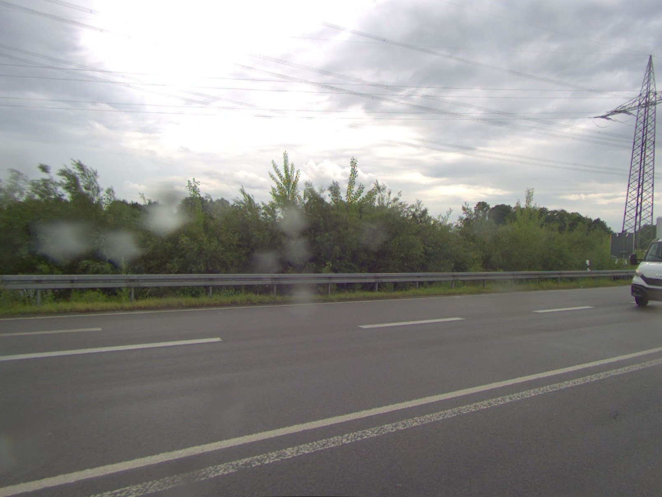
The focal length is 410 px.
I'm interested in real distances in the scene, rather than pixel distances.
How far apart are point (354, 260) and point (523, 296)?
734 cm

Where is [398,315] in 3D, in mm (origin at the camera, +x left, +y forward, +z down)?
(-1534, 9408, 1471)

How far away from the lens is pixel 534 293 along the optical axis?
15.4 metres

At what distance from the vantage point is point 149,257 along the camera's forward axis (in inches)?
590

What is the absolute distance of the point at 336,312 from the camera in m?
9.57

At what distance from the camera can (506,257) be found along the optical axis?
26.0 metres

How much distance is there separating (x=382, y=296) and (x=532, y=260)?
1675cm

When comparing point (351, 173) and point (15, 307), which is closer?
point (15, 307)

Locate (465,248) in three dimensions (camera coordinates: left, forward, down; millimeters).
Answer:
(-7591, 23410, 13)

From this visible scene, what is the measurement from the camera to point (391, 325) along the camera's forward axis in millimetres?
8249

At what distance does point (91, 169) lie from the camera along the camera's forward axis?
15.6 metres

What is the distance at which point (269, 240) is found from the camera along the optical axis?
58.0 feet

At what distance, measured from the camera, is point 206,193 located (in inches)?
712

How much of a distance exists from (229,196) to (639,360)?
1608 cm

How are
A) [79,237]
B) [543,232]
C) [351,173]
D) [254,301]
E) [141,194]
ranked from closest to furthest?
[254,301] < [79,237] < [141,194] < [351,173] < [543,232]

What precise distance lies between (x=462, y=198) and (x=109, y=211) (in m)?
21.8

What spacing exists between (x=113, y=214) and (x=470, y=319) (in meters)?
12.5

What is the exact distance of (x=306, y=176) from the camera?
19298 millimetres

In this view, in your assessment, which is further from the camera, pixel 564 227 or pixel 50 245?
pixel 564 227

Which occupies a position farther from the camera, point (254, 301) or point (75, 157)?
point (75, 157)

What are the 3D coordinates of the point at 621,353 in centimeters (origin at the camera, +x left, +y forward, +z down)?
(-439, 635, 153)

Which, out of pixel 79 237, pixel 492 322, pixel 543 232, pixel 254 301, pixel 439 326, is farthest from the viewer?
pixel 543 232

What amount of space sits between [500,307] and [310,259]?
7850mm
